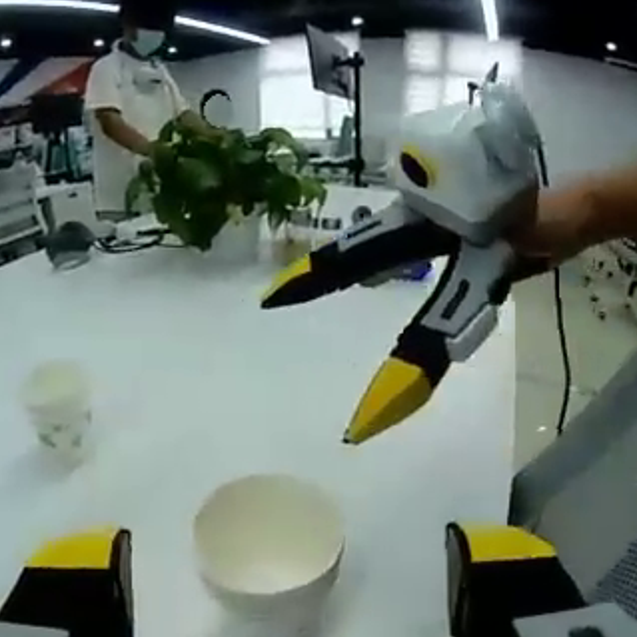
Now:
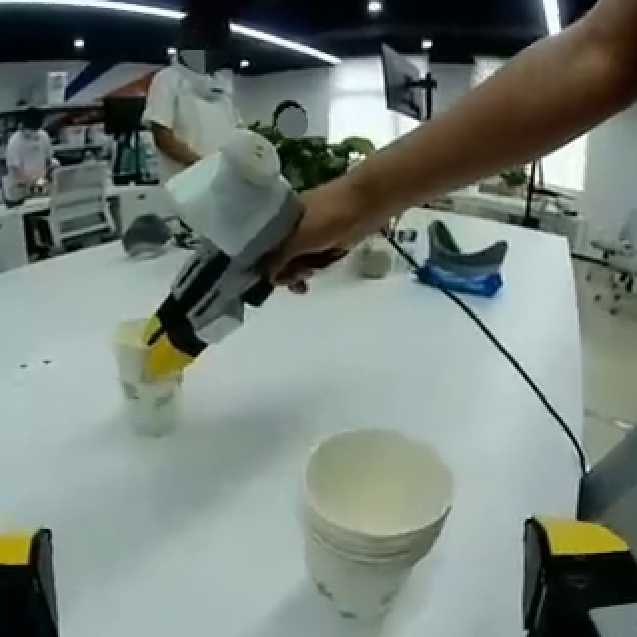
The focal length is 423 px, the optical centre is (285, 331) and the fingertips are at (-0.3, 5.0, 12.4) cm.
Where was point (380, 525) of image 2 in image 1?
[272, 571]
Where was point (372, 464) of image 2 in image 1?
[259, 513]
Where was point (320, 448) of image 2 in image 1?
[211, 497]
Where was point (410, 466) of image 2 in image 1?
[298, 511]
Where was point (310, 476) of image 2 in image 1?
[197, 528]
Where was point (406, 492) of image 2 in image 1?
[295, 539]
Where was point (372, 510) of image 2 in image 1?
[264, 556]
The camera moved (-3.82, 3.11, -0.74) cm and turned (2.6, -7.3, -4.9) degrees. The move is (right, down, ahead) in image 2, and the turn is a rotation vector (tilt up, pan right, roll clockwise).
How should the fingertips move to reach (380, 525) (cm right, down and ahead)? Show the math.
Match in image 1: (272, 571)
Lens distortion: too large to triangulate
Depth ~ 18.3 cm
Right of the camera ~ 4.6 cm
Down from the camera ~ 9.2 cm
Offset = (right, down, depth) - fingertips = (4.6, 9.2, 18.3) - (-0.3, 5.0, 12.4) = (4.9, 4.2, 5.9) cm
Between the fingers? no
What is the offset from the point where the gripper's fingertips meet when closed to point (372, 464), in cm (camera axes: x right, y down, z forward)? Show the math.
Match in image 1: (259, 513)
Lens distortion: too large to triangulate
Depth ~ 21.3 cm
Right of the camera ~ 4.6 cm
Down from the camera ~ 7.0 cm
Offset = (right, down, depth) - fingertips = (4.6, 7.0, 21.3) - (-0.3, 5.0, 12.4) = (4.9, 2.0, 8.9) cm
Between the fingers? no
